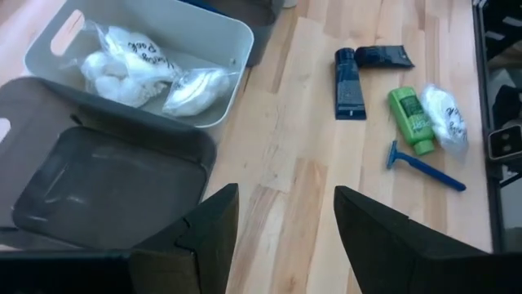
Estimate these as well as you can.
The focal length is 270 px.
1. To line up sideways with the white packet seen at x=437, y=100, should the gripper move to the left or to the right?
right
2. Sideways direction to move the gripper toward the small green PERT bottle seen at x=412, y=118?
right
